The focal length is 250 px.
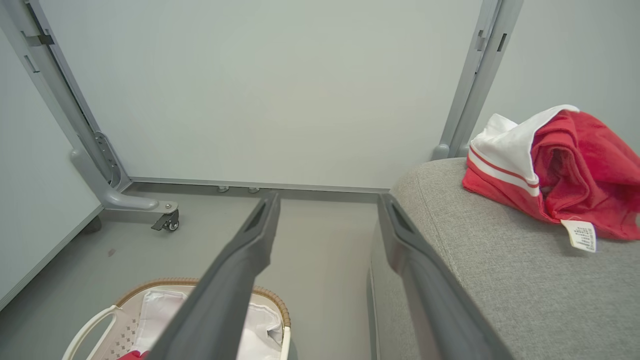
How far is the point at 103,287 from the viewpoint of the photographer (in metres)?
0.56

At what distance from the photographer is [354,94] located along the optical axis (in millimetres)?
595

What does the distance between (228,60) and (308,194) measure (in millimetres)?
464

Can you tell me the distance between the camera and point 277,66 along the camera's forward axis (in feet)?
1.86

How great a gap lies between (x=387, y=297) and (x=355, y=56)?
0.49 m

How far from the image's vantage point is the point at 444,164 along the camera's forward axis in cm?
38.4

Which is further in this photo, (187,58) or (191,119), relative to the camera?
(191,119)

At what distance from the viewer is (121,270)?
0.60 metres

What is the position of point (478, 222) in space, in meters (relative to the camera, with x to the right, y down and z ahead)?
(0.178, 0.050, 0.271)

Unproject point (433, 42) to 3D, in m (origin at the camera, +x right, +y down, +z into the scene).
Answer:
(0.247, -0.295, 0.520)

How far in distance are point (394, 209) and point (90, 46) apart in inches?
31.74

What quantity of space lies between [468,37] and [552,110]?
35.7 cm

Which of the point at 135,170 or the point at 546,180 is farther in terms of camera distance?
the point at 135,170

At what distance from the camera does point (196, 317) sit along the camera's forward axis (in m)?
0.06

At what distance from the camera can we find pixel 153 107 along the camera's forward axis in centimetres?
64.0

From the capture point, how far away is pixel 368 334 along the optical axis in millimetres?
486

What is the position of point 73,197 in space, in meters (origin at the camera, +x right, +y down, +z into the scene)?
(-0.619, 0.049, 0.589)

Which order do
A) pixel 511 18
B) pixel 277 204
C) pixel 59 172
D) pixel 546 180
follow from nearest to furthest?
pixel 277 204, pixel 546 180, pixel 511 18, pixel 59 172

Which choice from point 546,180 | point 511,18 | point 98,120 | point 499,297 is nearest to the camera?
point 499,297

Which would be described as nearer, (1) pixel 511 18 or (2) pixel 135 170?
(1) pixel 511 18

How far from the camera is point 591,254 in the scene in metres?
0.21

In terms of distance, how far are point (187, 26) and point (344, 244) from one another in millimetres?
645

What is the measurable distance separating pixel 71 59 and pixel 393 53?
0.78m
